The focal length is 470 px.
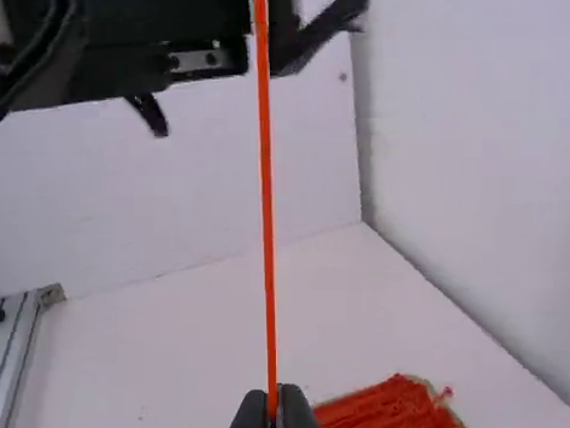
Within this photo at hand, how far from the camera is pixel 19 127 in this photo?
0.74 meters

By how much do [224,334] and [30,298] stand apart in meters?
0.37

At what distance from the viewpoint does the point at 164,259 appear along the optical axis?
0.90m

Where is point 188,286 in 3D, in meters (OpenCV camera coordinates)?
(-0.178, 0.134, 0.864)

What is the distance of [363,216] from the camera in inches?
40.31

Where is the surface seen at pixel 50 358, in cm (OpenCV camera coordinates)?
(-37.0, 22.8, 71.9)

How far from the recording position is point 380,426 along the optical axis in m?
0.54

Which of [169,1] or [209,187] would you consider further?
[209,187]

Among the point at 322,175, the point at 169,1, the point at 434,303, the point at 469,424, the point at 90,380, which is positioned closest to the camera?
the point at 169,1

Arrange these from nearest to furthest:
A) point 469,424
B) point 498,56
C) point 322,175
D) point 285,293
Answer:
point 469,424 → point 498,56 → point 285,293 → point 322,175

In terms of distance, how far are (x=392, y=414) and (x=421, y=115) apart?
463mm

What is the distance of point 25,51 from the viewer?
155 millimetres

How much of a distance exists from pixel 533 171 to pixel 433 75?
224 millimetres

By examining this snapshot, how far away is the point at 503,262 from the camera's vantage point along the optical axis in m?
0.66

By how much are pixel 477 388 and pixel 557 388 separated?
0.12 meters

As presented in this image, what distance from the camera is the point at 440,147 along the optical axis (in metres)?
0.74

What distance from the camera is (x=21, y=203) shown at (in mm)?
781

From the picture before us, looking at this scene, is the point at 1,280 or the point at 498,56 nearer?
the point at 498,56

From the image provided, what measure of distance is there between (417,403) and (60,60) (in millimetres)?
546

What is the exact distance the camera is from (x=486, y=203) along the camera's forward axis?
0.67 meters

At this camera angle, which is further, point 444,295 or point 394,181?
point 394,181

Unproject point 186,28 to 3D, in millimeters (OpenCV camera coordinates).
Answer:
(-45, -84, 216)

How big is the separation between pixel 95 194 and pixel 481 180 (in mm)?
621
